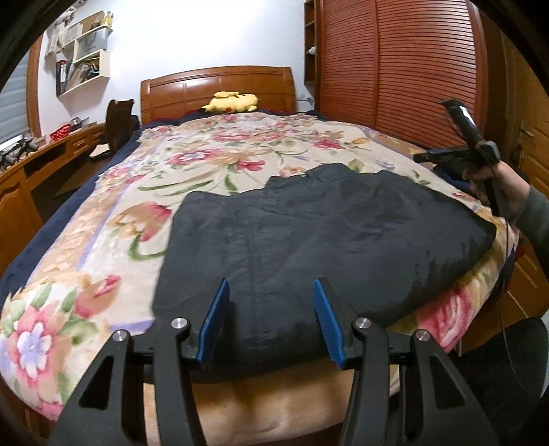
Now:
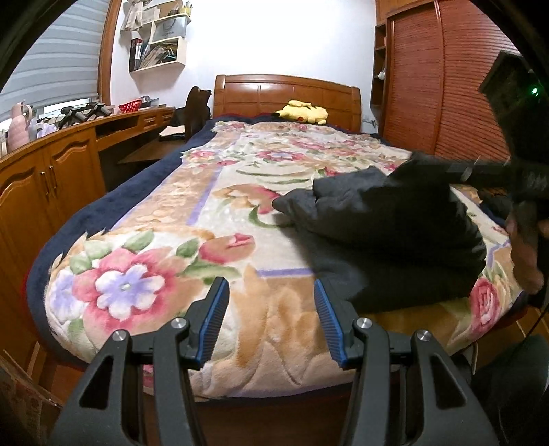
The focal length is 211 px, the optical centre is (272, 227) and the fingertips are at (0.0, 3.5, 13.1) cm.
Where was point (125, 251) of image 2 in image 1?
[32, 309]
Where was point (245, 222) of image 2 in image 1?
[123, 257]
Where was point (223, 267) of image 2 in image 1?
[87, 322]
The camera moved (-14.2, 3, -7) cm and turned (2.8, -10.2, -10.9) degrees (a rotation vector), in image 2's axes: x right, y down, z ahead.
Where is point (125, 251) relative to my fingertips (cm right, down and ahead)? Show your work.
Same point in image 1: (32, 309)
Lens distortion: too large to triangulate
Estimated depth ≈ 26.6 cm
Right of the camera ≈ -22.7 cm
Down from the camera ≈ 3.7 cm
Offset = (right, down, depth) - fingertips = (-22.7, 3.7, 26.6) - (0.0, 3.5, 13.1) = (-22.7, 0.2, 13.5) cm
If I closed now, would that point be between the fingertips? no
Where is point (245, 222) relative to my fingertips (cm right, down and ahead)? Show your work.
Same point in image 1: (123, 257)
Lens distortion: too large to triangulate
Estimated depth ≈ 37.4 cm
Right of the camera ≈ -4.9 cm
Down from the camera ≈ -1.0 cm
Offset = (right, down, depth) - fingertips = (-4.9, -1.0, 37.4) - (0.0, 3.5, 13.1) = (-4.9, -4.5, 24.3) cm
If I closed now, would that point be between the fingertips? no
